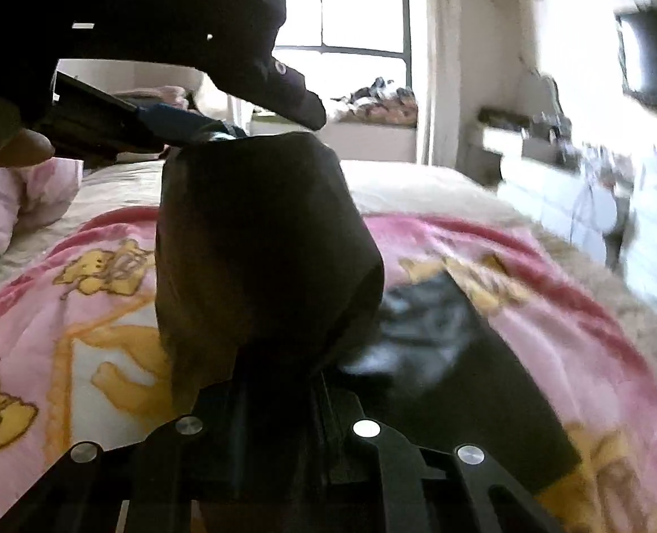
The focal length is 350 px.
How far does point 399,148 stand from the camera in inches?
108.04

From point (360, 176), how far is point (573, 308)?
991mm

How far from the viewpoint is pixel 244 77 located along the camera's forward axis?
0.092m

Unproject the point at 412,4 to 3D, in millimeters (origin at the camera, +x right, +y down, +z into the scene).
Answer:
(893, -2438, 2499)

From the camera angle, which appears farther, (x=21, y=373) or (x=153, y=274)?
(x=153, y=274)

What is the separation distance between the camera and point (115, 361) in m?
0.295

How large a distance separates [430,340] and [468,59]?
2.902 metres

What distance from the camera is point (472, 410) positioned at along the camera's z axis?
22.1cm

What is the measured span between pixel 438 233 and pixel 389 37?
3.064 m

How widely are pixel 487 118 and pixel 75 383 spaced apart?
310.3 cm

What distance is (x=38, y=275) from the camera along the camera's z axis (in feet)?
1.458

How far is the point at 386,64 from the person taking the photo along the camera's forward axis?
2.917m

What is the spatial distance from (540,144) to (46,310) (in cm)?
243.5

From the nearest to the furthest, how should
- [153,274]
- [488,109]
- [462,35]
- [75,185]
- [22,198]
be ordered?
1. [153,274]
2. [22,198]
3. [75,185]
4. [462,35]
5. [488,109]

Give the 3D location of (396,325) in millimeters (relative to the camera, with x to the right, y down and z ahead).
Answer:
(61, 51, 299)

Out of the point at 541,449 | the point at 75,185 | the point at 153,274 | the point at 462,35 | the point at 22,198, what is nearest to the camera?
the point at 541,449

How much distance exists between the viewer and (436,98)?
7.884 ft

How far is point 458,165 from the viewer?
2.708m

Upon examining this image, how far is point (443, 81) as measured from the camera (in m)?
2.349

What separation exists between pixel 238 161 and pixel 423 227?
2.054ft

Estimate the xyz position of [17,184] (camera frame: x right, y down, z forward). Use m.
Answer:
(-0.740, -0.211, 0.566)

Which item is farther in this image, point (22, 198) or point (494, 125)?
point (494, 125)

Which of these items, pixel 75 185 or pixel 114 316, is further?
pixel 75 185
